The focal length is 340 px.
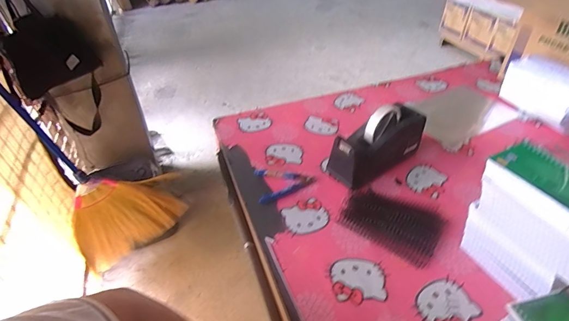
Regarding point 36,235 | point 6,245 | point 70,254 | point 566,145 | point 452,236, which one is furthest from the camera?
point 70,254

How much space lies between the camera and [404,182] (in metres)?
0.682

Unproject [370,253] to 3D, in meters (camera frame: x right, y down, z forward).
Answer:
(0.139, 0.150, 0.558)

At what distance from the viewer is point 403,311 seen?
0.485 m

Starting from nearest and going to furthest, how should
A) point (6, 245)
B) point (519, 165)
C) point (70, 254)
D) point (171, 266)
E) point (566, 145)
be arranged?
point (519, 165) → point (566, 145) → point (6, 245) → point (70, 254) → point (171, 266)

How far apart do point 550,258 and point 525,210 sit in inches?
2.53

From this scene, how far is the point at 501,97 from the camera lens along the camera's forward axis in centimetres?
89.4

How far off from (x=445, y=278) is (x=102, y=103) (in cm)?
146.1

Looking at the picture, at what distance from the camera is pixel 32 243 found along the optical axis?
962 mm

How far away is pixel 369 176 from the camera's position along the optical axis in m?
0.679

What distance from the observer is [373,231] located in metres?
0.585

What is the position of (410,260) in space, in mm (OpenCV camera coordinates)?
(199, 158, 545)

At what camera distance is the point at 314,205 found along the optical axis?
638 mm

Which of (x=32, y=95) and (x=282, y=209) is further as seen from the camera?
(x=32, y=95)

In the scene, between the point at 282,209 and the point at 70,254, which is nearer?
the point at 282,209

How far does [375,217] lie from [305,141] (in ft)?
0.868

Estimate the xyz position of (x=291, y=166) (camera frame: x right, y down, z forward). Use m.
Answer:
(0.014, 0.013, 0.725)

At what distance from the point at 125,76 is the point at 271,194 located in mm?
1094

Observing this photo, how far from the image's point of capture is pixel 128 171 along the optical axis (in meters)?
1.632

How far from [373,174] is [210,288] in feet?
3.614

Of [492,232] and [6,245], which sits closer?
[492,232]

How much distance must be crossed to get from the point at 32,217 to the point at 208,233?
82.5cm

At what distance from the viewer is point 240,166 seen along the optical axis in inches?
28.72
